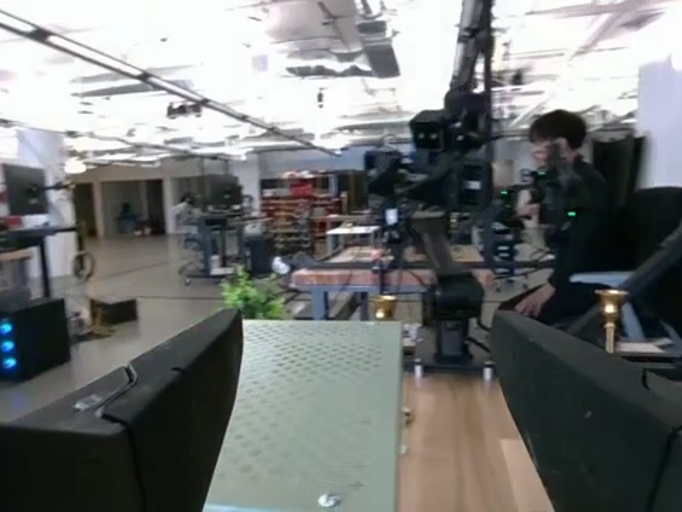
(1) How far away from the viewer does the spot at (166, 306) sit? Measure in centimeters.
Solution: Close to 480.2 cm.
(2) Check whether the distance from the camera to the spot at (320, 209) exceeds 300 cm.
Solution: yes
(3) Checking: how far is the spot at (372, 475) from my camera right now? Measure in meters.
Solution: That's 0.230 m.
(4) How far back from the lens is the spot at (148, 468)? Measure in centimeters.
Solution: 6.1 cm.
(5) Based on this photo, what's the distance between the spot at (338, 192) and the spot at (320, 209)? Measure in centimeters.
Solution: Estimated: 28.8 cm.
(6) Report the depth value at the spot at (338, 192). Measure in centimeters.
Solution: 519.3 cm or so.
